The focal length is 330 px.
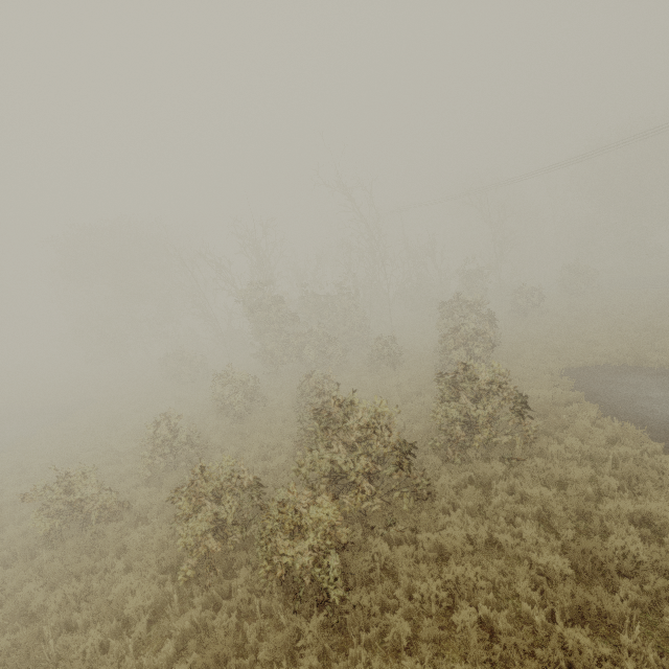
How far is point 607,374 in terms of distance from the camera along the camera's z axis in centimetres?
1402

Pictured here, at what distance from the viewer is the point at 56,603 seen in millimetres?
6906

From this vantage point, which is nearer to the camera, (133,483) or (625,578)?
(625,578)

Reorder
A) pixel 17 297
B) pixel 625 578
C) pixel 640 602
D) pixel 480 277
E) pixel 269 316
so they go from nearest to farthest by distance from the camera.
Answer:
pixel 640 602 < pixel 625 578 < pixel 269 316 < pixel 480 277 < pixel 17 297

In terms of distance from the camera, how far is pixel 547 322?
72.9ft

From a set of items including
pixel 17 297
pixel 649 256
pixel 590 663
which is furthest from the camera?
pixel 17 297

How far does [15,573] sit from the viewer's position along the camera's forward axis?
313 inches

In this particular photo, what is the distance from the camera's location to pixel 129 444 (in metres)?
14.2

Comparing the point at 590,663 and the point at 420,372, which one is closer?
the point at 590,663

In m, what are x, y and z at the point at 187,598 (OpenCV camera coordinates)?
(-3.10, 5.57, 7.06)

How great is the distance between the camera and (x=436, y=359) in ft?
62.5

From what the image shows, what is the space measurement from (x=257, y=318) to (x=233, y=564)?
13817 millimetres

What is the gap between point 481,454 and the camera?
32.0 ft

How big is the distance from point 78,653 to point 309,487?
4825 millimetres

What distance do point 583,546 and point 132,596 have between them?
8.90 meters

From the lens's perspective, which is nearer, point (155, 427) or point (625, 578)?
point (625, 578)

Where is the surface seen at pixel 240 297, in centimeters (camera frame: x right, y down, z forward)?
(-523, -207, 1870)

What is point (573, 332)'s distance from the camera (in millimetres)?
19812
